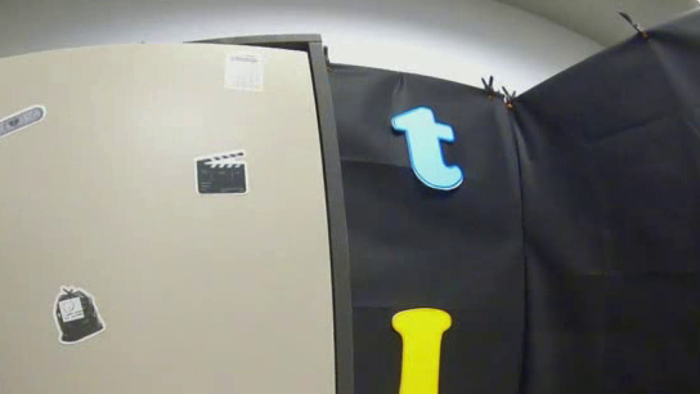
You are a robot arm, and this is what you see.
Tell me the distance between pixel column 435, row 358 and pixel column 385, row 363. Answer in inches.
5.1 inches

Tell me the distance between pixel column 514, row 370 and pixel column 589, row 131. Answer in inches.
29.3 inches

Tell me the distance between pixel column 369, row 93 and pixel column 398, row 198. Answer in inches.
13.6 inches

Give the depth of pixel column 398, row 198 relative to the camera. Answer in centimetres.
102.0 centimetres

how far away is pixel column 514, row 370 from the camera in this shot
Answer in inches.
37.7 inches

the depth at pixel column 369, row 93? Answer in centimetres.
111.9 centimetres

